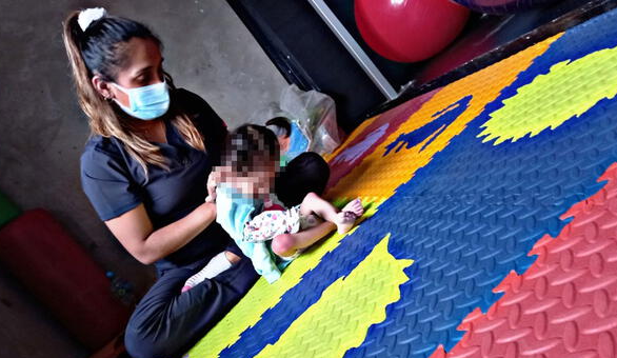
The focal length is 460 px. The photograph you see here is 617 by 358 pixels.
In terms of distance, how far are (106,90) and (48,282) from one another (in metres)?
1.35

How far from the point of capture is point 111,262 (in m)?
2.75

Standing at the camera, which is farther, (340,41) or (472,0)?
(340,41)

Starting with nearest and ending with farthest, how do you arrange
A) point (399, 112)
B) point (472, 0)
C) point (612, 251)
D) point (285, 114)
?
point (612, 251) < point (472, 0) < point (399, 112) < point (285, 114)

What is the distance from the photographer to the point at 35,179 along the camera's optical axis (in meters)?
2.59

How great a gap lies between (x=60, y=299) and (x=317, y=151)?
1624 mm

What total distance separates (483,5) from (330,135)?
117cm

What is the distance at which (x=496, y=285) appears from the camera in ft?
2.23

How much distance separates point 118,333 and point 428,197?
2001 mm

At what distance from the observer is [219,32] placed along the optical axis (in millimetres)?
3054

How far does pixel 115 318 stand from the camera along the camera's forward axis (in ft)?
7.98

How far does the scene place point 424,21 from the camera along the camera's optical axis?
2.37 meters

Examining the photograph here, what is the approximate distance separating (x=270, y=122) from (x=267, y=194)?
48.4 inches

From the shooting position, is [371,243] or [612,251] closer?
[612,251]

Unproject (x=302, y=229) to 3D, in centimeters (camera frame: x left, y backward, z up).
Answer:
(2, -140, -15)

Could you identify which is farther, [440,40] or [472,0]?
[440,40]

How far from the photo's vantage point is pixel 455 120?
152cm

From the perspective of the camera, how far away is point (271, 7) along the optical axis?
9.35 feet

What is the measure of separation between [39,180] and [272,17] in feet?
5.51

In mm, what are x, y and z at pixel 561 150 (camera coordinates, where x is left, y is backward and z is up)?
(-485, -881, 55)

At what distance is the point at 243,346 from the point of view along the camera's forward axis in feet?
4.17

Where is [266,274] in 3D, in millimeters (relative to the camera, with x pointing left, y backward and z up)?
(138, -1513, -315)

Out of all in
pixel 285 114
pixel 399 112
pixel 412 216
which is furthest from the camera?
pixel 285 114
